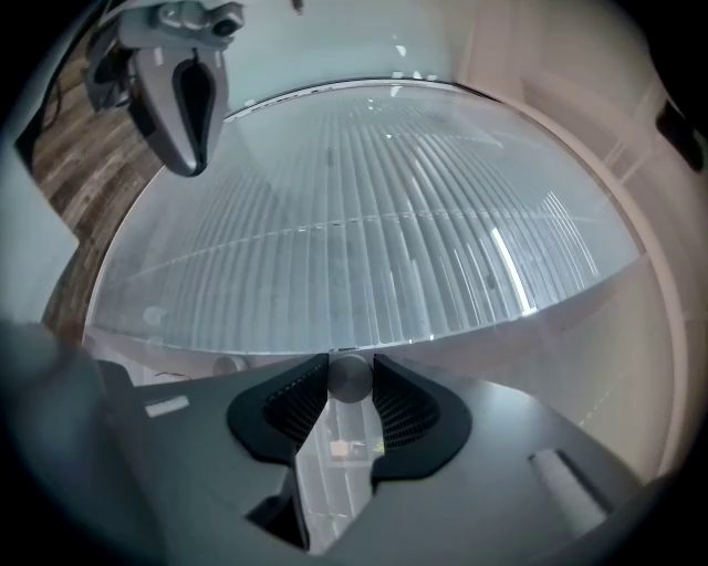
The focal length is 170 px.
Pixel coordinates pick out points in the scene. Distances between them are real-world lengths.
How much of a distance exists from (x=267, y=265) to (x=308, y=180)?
0.130m

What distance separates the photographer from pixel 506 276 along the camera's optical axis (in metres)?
0.117

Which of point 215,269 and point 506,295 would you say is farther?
point 215,269

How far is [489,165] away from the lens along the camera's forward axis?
7.27 inches

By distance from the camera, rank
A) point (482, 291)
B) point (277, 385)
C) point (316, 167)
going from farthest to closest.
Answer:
1. point (316, 167)
2. point (482, 291)
3. point (277, 385)

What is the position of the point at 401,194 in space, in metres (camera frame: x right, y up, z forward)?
(0.051, 0.094, 0.168)

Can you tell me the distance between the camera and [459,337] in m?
0.104

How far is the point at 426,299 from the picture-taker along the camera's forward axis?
119 millimetres

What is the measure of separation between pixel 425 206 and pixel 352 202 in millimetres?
77

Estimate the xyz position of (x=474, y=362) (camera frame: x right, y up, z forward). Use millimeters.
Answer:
(83, -57, 95)

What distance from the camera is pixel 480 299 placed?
0.113m

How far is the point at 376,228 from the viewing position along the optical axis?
0.152 m

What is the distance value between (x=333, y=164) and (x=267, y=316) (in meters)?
0.217

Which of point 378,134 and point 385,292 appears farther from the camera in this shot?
point 378,134

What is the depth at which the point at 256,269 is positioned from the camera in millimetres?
150

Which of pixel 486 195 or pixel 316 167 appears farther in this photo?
pixel 316 167

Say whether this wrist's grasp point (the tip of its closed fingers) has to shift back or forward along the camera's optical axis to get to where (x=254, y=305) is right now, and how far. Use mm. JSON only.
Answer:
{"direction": "forward", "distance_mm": 28}

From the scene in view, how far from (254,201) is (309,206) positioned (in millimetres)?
91

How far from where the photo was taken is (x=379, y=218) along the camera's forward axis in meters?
0.157

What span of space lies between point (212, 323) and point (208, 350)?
2.7 cm

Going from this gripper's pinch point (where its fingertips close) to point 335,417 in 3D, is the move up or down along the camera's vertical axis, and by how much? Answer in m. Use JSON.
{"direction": "down", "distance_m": 0.039}

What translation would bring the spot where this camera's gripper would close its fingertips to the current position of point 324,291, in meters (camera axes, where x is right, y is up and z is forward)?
(-0.017, 0.044, 0.025)

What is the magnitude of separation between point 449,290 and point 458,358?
0.168ft

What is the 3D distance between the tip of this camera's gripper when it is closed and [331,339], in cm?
1.6

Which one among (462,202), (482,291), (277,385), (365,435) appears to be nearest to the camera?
(277,385)

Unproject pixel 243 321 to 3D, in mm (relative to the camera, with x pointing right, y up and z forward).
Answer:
(-98, -37, 129)

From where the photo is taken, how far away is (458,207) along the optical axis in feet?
0.502
